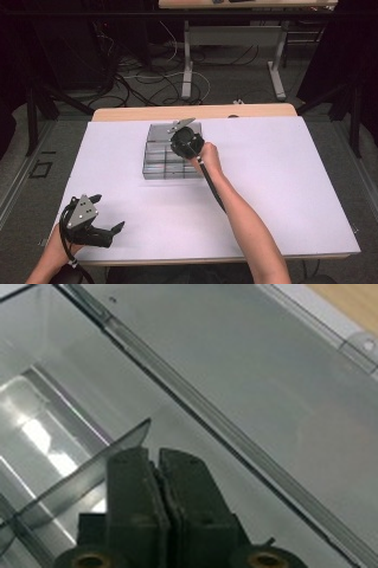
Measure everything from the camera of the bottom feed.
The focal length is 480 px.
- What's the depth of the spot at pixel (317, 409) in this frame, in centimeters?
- 23.0 cm
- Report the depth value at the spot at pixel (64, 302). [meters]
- 0.171 m
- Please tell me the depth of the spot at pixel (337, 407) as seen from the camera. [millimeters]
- 234 mm
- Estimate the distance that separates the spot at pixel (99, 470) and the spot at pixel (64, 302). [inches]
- 2.5 in
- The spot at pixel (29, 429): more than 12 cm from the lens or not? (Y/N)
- Y
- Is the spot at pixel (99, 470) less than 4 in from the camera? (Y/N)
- N
